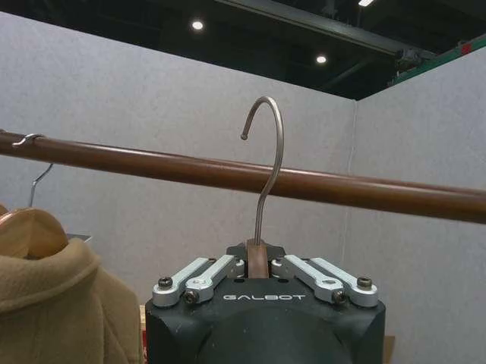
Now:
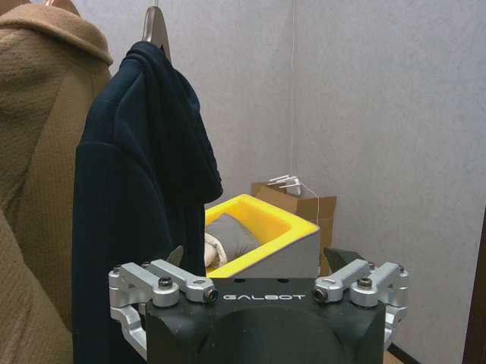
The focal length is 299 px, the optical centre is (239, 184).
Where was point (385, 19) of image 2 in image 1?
[463, 142]
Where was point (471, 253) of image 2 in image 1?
out of view
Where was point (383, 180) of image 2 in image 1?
[463, 338]
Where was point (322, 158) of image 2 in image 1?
[378, 281]
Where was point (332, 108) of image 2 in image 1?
[394, 226]
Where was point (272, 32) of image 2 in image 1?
[330, 136]
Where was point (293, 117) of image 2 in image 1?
[346, 225]
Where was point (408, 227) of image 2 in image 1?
out of view
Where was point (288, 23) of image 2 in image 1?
[348, 128]
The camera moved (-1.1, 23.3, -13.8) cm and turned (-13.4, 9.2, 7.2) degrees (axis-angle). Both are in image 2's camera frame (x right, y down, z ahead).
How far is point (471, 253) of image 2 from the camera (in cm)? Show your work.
Match in image 1: out of view, so can't triangulate
Depth by eye ≈ 120.1 cm
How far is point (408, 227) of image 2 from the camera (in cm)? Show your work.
Match in image 1: out of view, so can't triangulate
Depth by eye ≈ 145.8 cm
